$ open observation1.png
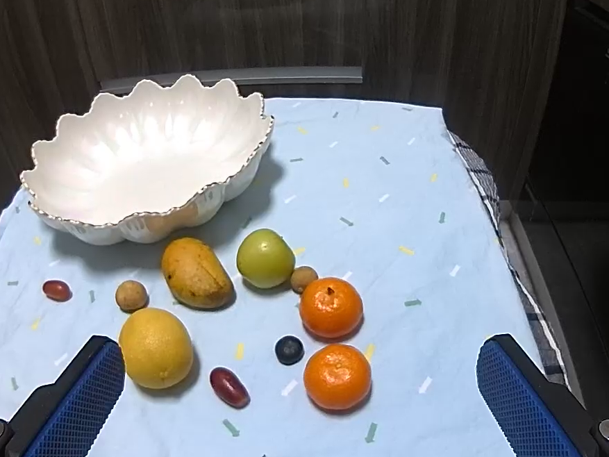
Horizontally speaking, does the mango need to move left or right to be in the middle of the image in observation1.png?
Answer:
right
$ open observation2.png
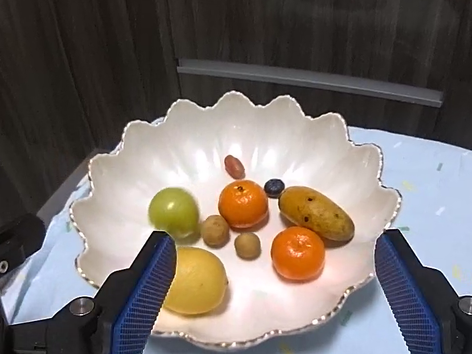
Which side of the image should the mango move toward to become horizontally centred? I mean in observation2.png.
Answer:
left
